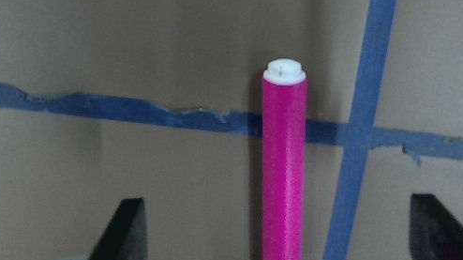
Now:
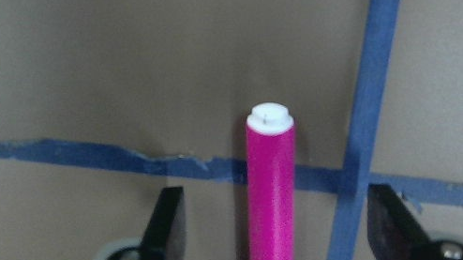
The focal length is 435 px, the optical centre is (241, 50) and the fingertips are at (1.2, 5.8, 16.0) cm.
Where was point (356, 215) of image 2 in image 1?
[361, 167]
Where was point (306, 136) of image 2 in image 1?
[315, 91]
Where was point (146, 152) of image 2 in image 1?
[169, 106]
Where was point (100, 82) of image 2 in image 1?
[128, 39]
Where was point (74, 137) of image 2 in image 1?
[103, 91]
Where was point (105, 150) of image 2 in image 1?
[131, 104]
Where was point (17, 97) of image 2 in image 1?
[51, 52]
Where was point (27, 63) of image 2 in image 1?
[61, 20]
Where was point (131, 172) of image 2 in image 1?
[155, 125]
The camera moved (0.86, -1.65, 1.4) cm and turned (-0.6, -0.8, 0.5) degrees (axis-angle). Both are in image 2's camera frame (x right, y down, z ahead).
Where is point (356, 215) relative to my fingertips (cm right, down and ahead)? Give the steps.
In image 1: (361, 167)
Lens distortion: small
Corrected for the turn = (361, 167) rotated by (0.6, 0.8, -0.5) degrees = (368, 162)
Disparity in y = 162 - 215 = -53 px
Pixels from centre = 162 - 50 = 112 px
Depth = (focal length * move down - pixels from centre * move ahead) / disparity = (435 * (-1.65) - 112 * 1.4) / (-53) = (-717.75 - 156.8) / (-53) = -874.55 / (-53) = 16.5 cm
Right of the camera = (x - centre x) * depth / focal length = (356 - 241) * 16.5 / 435 = 4.4 cm
Down from the camera = (y - centre y) * depth / focal length = (215 - 50) * 16.5 / 435 = 6.3 cm
From the fingertips = (right, down, depth) - fingertips = (4.4, 6.3, 16.5) - (1.2, 5.8, 16.0) = (3.2, 0.5, 0.5) cm
Between the fingers? maybe
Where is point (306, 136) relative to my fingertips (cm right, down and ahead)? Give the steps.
In image 1: (315, 91)
Lens distortion: small
Corrected for the turn = (315, 91) rotated by (0.6, 0.8, -0.5) degrees = (322, 86)
Disparity in y = 86 - 136 = -50 px
Pixels from centre = 86 - 50 = 36 px
Depth = (focal length * move down - pixels from centre * move ahead) / disparity = (435 * (-1.65) - 36 * 1.4) / (-50) = (-717.75 - 50.4) / (-50) = -768.15 / (-50) = 15.4 cm
Right of the camera = (x - centre x) * depth / focal length = (306 - 241) * 15.4 / 435 = 2.3 cm
Down from the camera = (y - centre y) * depth / focal length = (136 - 50) * 15.4 / 435 = 3.0 cm
From the fingertips = (right, down, depth) - fingertips = (2.3, 3.0, 15.4) - (1.2, 5.8, 16.0) = (1.1, -2.8, -0.6) cm
Between the fingers? no
